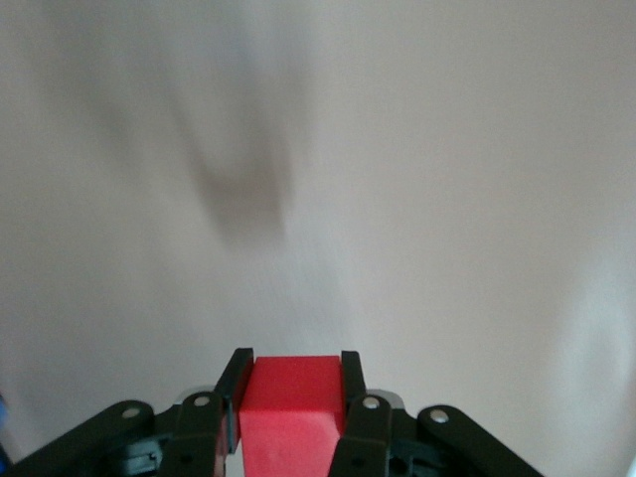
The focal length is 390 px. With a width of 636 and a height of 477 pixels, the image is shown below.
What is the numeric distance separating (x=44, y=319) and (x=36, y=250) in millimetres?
45

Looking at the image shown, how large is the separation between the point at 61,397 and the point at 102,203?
142mm

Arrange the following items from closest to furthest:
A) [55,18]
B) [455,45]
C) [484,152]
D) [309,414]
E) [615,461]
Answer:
1. [309,414]
2. [55,18]
3. [455,45]
4. [484,152]
5. [615,461]

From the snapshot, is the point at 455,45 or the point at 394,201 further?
the point at 394,201

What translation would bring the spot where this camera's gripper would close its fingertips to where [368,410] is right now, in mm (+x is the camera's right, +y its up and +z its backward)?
(24, 13, 52)

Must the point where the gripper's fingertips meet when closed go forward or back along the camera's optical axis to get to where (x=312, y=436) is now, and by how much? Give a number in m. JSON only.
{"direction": "back", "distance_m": 0.038}

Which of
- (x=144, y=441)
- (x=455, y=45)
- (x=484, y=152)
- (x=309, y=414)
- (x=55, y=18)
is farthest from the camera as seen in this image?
(x=484, y=152)

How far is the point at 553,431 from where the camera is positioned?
13.85 inches

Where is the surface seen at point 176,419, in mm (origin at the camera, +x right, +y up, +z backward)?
(-43, -53, -113)

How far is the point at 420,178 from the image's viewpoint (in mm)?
226

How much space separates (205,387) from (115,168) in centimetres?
15.5

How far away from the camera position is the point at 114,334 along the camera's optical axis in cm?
23.7

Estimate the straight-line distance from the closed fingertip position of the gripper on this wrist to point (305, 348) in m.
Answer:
0.101

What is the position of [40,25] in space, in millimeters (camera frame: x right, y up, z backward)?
(-124, 96, -169)

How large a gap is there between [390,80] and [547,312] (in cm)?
21.2

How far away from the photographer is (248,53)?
7.31 inches

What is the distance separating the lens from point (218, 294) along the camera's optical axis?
237 millimetres

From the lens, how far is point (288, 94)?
19.6cm

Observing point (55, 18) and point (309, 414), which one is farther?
point (55, 18)

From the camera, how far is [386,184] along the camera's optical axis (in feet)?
0.735

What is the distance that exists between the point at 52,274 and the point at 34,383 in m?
0.082

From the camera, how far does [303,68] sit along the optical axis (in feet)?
0.630

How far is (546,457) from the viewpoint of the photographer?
0.366 metres

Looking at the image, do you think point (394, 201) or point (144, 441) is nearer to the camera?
point (144, 441)

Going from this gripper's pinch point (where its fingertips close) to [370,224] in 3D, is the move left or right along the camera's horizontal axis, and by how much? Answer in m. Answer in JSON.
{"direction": "right", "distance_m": 0.040}

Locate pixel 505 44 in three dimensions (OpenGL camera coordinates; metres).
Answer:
(0.097, 0.105, -0.202)

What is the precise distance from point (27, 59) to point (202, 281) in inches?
5.36
